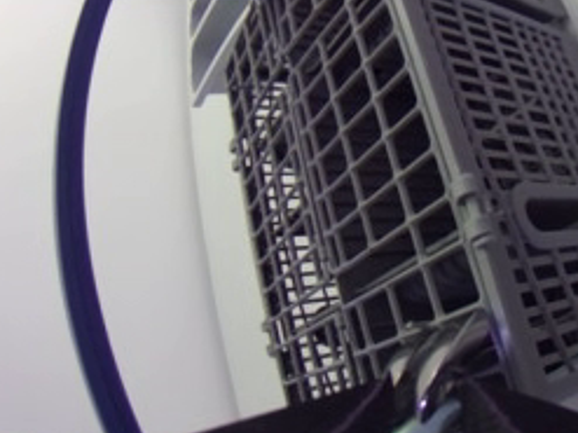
Q1. Judging by depth only, is pixel (40, 401) nearer to the viewer than pixel (214, 244)? (Y/N)
A1. Y.

Q2. Need the farther of pixel (106, 291) and pixel (520, 225) from the camera.
A2. pixel (106, 291)

Q3. Say the depth of the basket at (450, 127). Report lengths in centimeters. Round it.
A3. 14

Q4. How far is pixel (553, 115) from where the picture was taken, in centimeters? Round it.
A4. 18

Q5. Find the distance between pixel (366, 223) and the camera. Report lengths in centimeters. Round it.
A5. 17

Q6. Estimate the distance from the camera to pixel (338, 181). Report lengths in centimeters. Round it.
A6. 19

Q7. Could you tell me how far apart the basket at (450, 127) and pixel (106, 291) really are, in centimeters? Round it.
A7. 65

